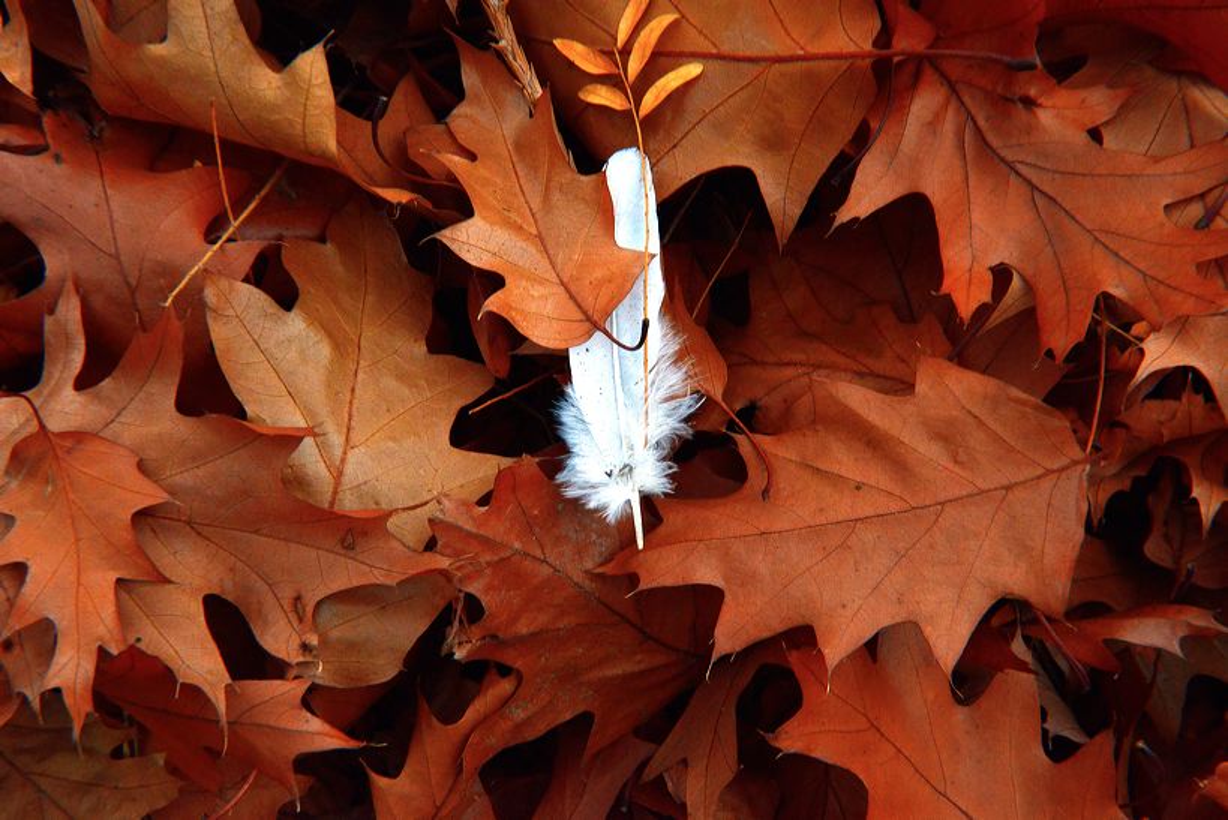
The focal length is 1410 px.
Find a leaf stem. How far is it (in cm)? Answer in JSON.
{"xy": [230, 231], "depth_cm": 42.3}
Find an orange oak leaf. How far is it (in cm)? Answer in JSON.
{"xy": [885, 516], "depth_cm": 41.8}
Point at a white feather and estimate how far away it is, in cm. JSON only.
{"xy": [618, 383], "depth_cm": 43.4}
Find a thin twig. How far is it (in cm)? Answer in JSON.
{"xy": [1099, 384], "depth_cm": 44.8}
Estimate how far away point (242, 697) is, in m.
0.430
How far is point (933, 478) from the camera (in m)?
0.419
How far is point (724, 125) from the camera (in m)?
0.428
